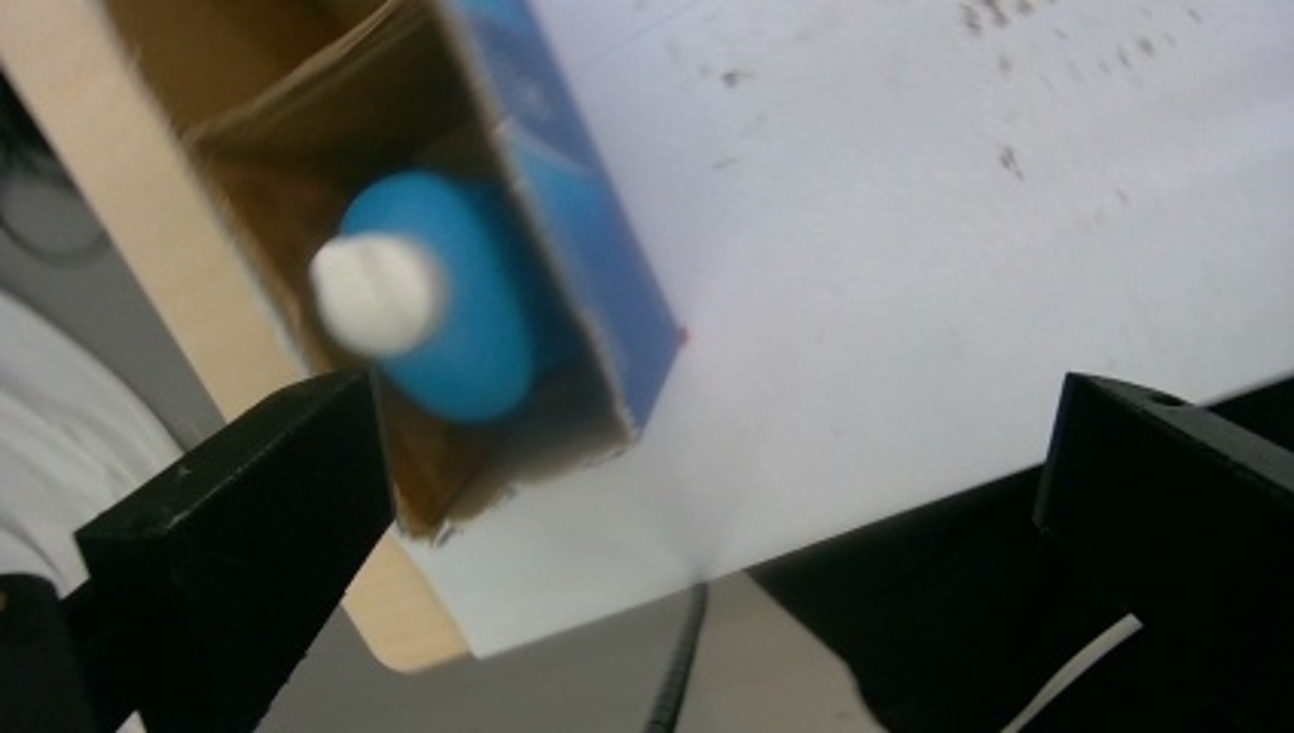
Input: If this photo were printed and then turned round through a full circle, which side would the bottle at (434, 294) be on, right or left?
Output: Left.
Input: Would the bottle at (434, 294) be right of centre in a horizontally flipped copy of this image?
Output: Yes.
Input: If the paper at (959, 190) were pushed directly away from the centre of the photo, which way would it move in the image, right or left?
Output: Right.
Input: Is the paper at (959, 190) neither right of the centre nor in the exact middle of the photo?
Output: No.
